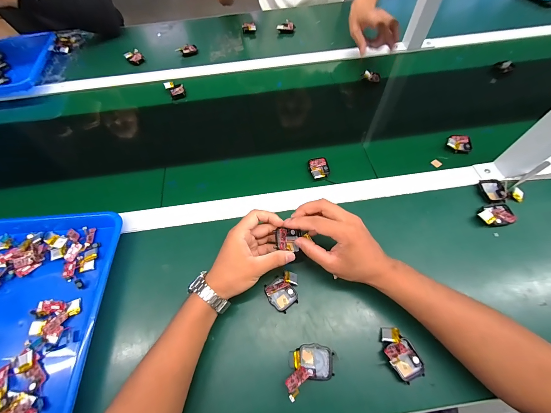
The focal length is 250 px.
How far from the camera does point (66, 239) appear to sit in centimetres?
41.1

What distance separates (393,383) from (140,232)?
1.413ft

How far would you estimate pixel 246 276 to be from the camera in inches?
12.14

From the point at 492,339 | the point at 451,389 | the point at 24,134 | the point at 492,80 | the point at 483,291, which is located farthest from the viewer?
the point at 24,134

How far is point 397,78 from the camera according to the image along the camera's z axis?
737 mm

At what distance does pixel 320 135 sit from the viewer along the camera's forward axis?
123.3 centimetres

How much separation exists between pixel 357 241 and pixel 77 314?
411mm

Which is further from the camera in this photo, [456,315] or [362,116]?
[362,116]

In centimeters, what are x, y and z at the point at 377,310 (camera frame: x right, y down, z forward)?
(14.6, 14.9, 35.1)

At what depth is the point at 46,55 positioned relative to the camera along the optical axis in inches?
25.87

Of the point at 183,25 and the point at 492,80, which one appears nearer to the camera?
the point at 492,80

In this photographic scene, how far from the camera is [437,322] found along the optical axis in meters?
0.295

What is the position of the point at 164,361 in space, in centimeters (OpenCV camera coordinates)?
(-12.4, 17.3, 27.4)

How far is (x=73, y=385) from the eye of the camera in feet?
0.980

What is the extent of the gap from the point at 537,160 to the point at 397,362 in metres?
0.412

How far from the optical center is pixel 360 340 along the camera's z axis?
0.338m

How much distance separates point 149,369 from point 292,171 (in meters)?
0.367

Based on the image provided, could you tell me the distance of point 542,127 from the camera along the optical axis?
378 millimetres

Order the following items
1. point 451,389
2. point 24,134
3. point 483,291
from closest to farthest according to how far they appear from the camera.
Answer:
1. point 451,389
2. point 483,291
3. point 24,134

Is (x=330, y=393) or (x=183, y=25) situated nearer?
(x=330, y=393)

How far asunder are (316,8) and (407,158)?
0.719 m

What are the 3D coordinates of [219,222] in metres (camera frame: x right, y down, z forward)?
(-0.098, 0.028, 0.427)

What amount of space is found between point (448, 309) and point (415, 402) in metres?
0.127
